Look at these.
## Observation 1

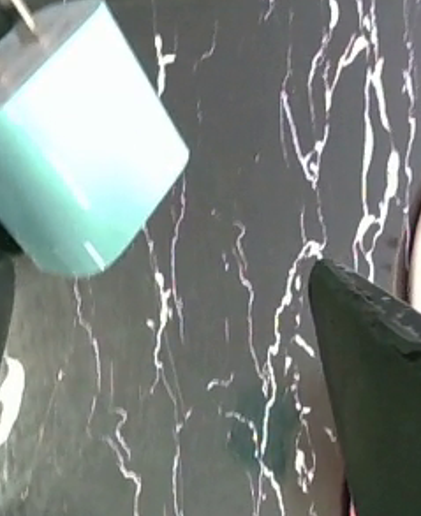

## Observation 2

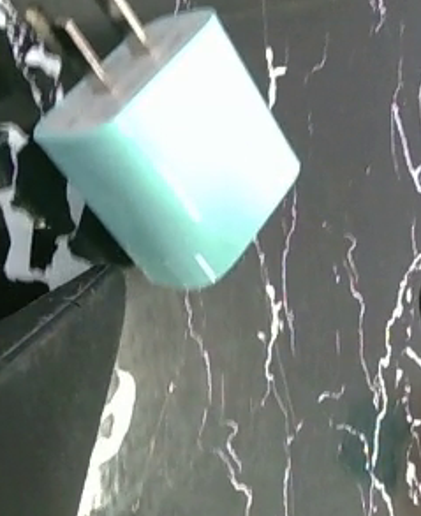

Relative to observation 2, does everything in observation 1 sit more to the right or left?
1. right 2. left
2. left
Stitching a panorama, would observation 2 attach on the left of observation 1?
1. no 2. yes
2. yes
